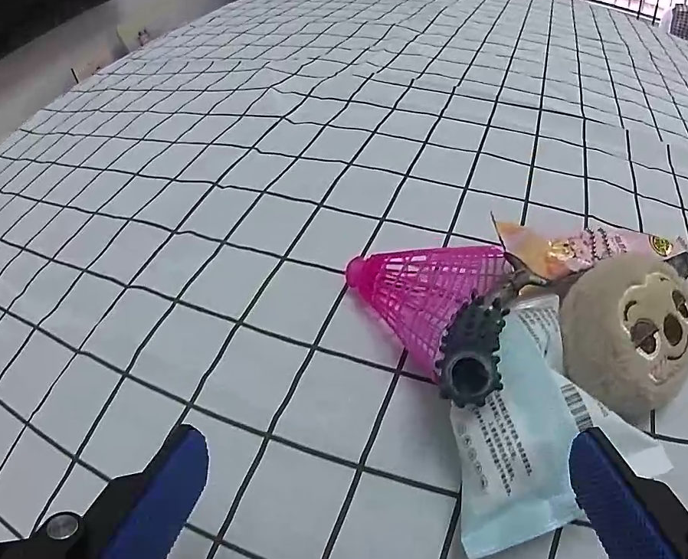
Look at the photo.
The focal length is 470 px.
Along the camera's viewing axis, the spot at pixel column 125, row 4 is 51.6in out.
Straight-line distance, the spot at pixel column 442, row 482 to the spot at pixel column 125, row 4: 69.0in.
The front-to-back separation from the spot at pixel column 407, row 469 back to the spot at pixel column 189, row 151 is 6.8in.
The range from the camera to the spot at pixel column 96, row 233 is 11.0in.
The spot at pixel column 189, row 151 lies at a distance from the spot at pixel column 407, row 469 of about 11.1in.
